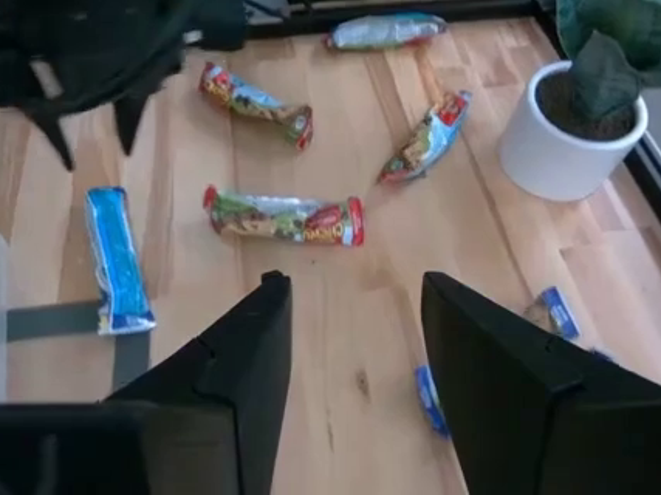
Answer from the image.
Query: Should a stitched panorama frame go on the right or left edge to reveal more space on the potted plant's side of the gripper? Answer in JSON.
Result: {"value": "right"}
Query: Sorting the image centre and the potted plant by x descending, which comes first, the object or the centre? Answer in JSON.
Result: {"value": "the object"}
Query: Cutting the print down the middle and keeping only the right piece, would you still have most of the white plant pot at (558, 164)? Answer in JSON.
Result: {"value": "yes"}
